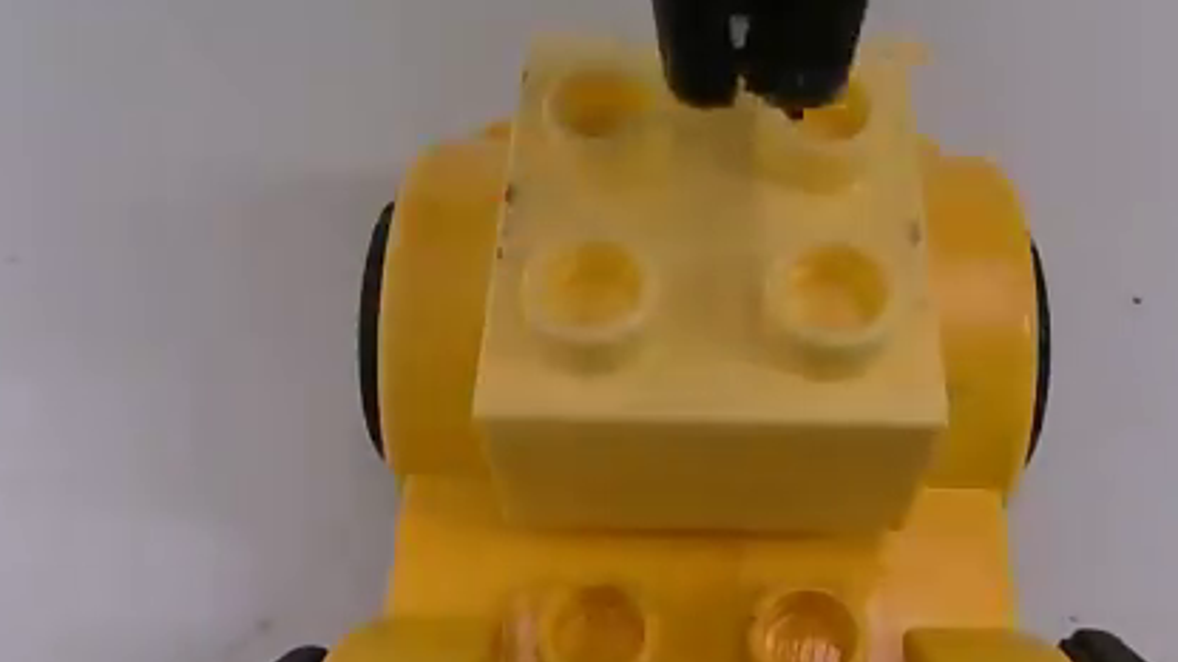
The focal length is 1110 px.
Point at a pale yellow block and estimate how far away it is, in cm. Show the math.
Position in the image: (708, 447)
Edges: (489, 282), (932, 296)
Span in pixels = √((932 - 489)² + (296 - 282)²) = 443 px
True span ≈ 3.3 cm
Depth = focal length × true span / span in pixels = 1110 × 3.3 / 443 = 8.3 cm
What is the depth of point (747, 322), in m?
0.08
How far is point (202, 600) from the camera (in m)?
0.11
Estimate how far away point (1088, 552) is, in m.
0.12
